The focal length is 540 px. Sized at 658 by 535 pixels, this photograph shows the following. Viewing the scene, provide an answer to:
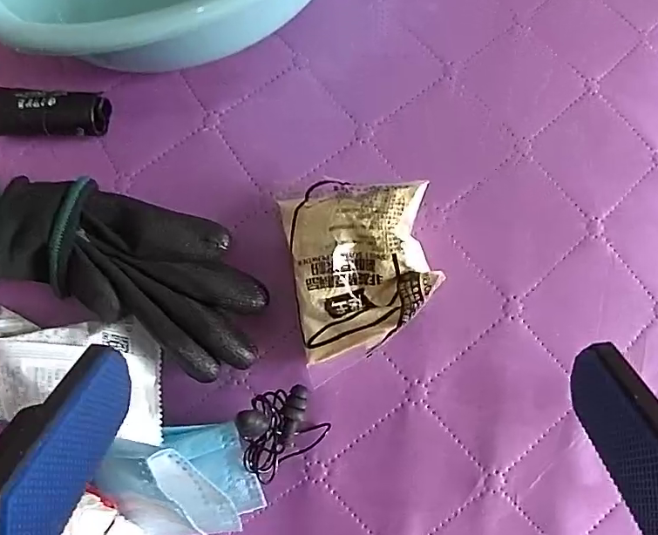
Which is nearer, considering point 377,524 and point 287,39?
point 377,524

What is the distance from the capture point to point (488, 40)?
0.915ft

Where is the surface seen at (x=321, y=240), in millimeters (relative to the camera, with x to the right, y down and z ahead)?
(-4, -12, 239)

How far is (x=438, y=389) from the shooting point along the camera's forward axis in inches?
9.61

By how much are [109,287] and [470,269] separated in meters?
0.17

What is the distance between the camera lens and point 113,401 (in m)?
0.11

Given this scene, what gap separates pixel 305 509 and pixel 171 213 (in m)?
0.15

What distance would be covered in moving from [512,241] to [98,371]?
0.21m

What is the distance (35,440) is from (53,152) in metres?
0.25

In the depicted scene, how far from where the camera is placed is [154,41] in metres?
0.19

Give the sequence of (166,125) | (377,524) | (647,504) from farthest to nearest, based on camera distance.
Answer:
(166,125) > (377,524) > (647,504)

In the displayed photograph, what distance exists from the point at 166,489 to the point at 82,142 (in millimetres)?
201

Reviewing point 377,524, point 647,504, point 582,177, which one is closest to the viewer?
point 647,504

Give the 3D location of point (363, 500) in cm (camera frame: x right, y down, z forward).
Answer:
(1.5, 11.1, 23.8)

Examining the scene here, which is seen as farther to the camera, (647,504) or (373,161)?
(373,161)

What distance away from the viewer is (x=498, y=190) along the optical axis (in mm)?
261

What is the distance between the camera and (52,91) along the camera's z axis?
266 mm

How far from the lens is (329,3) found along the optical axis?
0.29m

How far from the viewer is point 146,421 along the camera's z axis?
9.19 inches

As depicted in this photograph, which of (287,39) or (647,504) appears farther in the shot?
(287,39)

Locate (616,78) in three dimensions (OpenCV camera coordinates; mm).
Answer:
(169, -107, 268)

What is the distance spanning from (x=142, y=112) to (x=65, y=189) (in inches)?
2.82

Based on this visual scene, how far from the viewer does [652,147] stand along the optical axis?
10.17 inches
